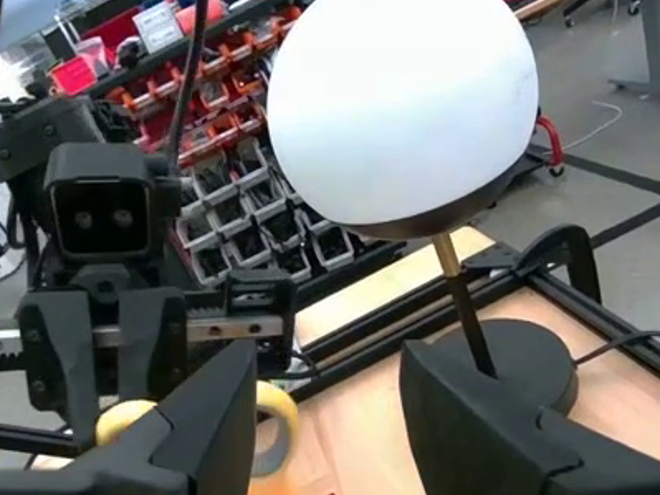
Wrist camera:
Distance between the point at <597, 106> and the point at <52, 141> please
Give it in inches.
Roughly 126.3 inches
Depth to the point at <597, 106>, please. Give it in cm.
Roughly 300.0 centimetres
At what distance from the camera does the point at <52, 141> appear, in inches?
Roughly 11.0 inches
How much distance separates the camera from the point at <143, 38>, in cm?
Roughly 194.2 centimetres
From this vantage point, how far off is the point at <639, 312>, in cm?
Roughly 167.1 centimetres
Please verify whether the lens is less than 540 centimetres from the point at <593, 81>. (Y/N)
Y
